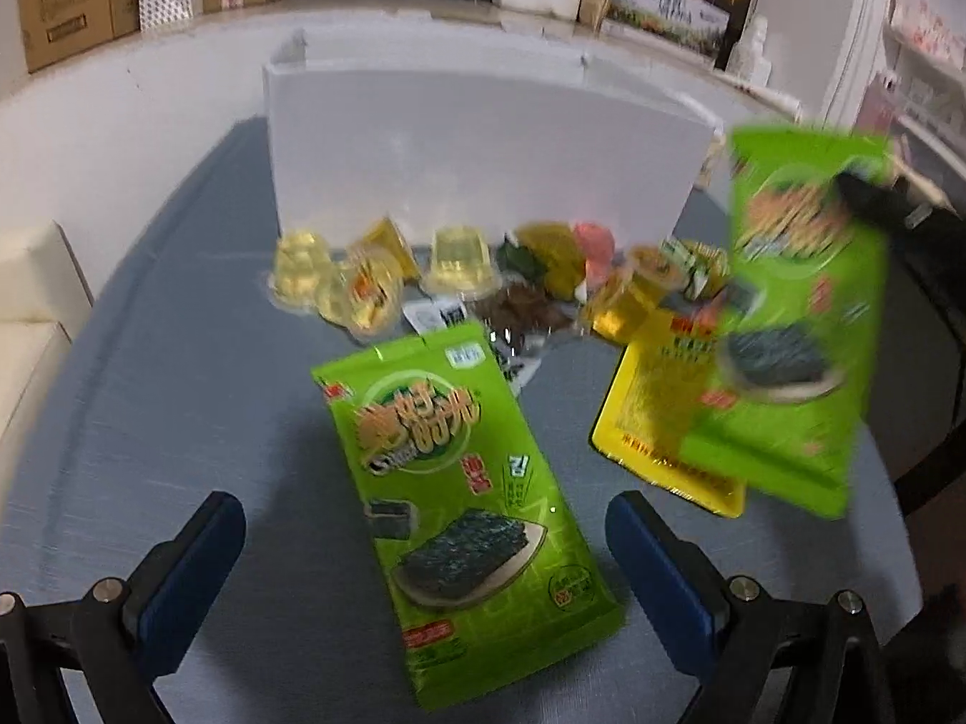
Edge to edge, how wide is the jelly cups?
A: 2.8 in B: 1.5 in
B
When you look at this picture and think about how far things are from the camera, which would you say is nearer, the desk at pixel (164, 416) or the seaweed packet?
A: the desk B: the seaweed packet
B
